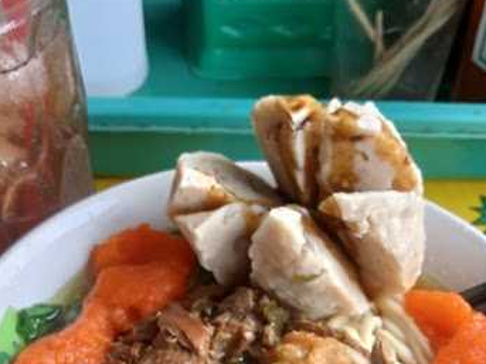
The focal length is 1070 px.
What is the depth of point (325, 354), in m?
0.32
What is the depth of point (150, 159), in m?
0.42
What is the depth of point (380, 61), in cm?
43.9
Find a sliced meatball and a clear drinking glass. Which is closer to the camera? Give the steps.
Sliced meatball: pixel (303, 266), depth ≈ 32.0 cm
Clear drinking glass: pixel (400, 3), depth ≈ 43.2 cm
Comparison: 32.0 < 43.2
Closer: sliced meatball
